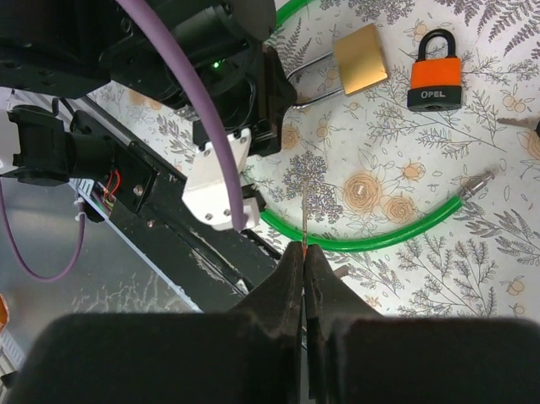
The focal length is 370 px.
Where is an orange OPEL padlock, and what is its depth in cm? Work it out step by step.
Position in the image: (435, 88)
Edges: (434, 30), (434, 111)
Size in pixels = 111 - 30 = 81 px
Actual size: about 7.5 cm
Depth = focal length * actual size / size in pixels = 370 * 7.5 / 81 = 34.3 cm
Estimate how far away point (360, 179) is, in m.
0.372
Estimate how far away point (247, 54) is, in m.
0.235
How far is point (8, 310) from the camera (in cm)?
67.5
